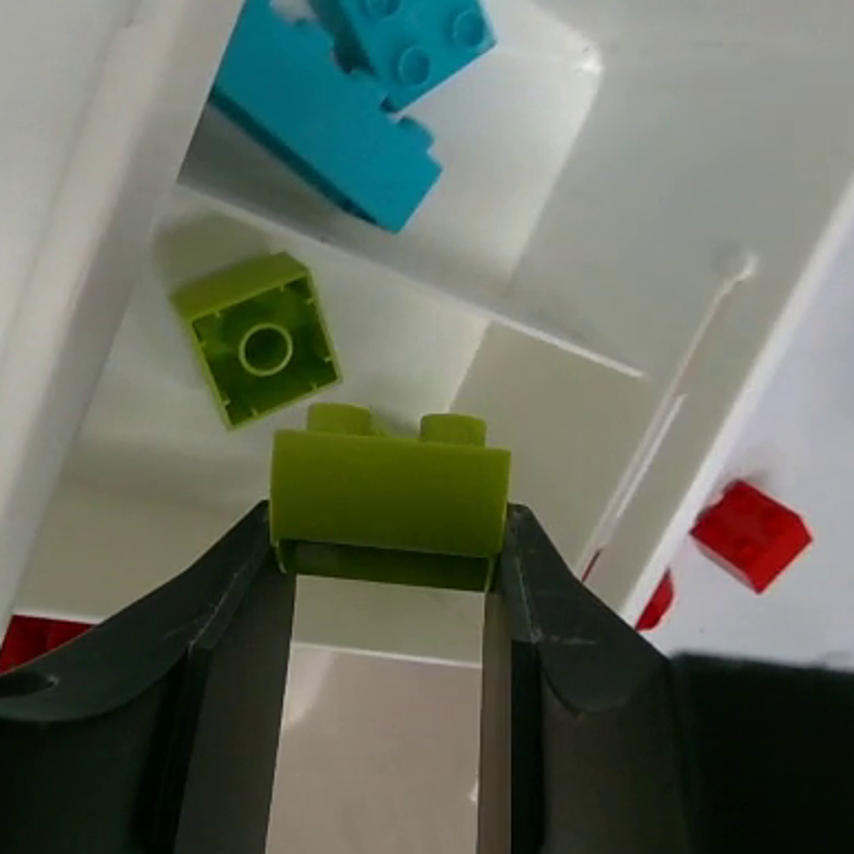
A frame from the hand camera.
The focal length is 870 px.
Edge to edge, the lime green lego @ (255, 321) spans 31 millimeters.
Straight-line distance, the lime green lego @ (255, 321) to the cyan lego @ (401, 12): 77 millimeters.
The camera is separated from the lime green lego @ (255, 321) by 203 millimeters.
From the lens, the cyan lego @ (401, 12) is about 193 millimeters away.
